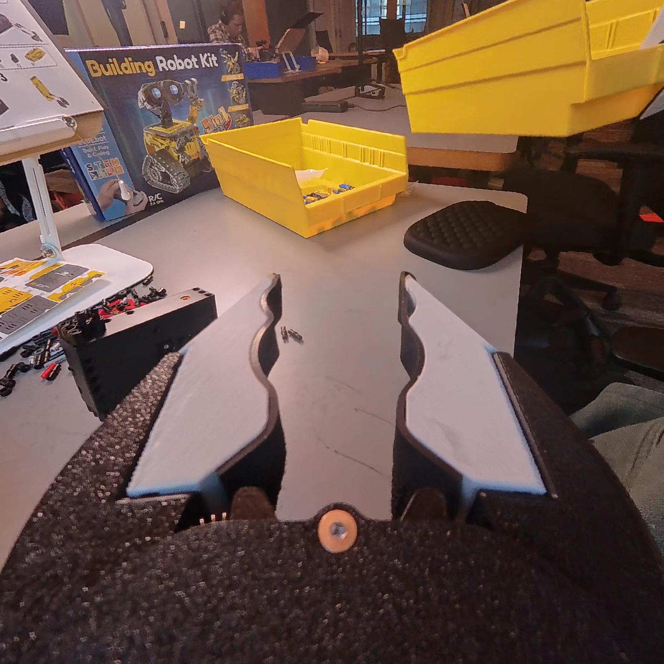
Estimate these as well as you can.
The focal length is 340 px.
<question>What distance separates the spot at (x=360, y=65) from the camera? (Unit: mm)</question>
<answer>About 3609mm from the camera.</answer>
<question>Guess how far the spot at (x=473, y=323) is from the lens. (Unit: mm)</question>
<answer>It's roughly 327mm from the lens.</answer>
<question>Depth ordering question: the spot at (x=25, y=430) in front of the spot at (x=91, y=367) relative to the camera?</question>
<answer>No</answer>
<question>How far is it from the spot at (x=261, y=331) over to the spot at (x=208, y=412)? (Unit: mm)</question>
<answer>It comes to 31mm.</answer>
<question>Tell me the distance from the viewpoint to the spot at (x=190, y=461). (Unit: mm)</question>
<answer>I'd estimate 69mm.</answer>
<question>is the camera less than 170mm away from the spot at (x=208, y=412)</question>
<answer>Yes</answer>
